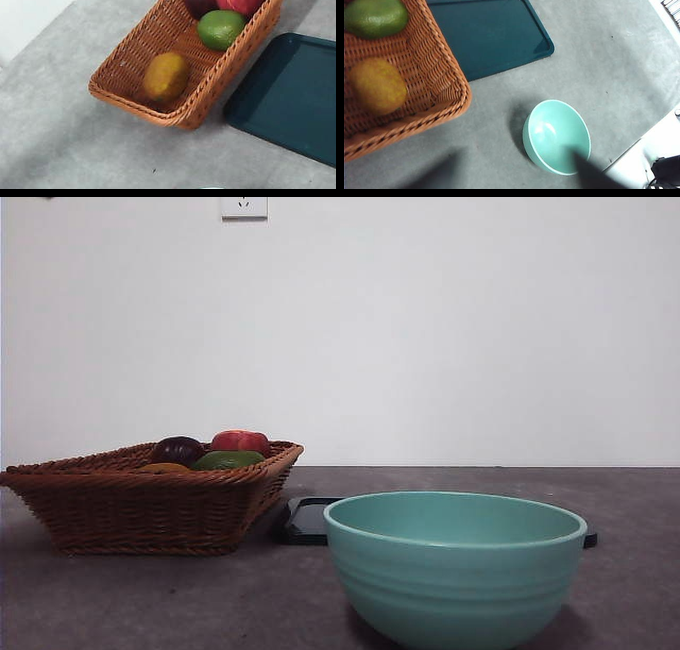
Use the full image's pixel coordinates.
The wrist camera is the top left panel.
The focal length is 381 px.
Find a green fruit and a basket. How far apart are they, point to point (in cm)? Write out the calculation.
Green fruit: pixel (219, 29), depth ≈ 51.1 cm
Basket: pixel (187, 34), depth ≈ 60.7 cm
Difference across the image ≈ 5.4 cm
Depth difference = 60.7 - 51.1 = 9.6 cm
Straight-line distance = √(difference across the image² + depth difference²) = √(5.4² + 9.6²) = 11.0 cm
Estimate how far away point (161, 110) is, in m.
0.531
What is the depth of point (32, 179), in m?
0.555
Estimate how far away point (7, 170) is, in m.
0.585
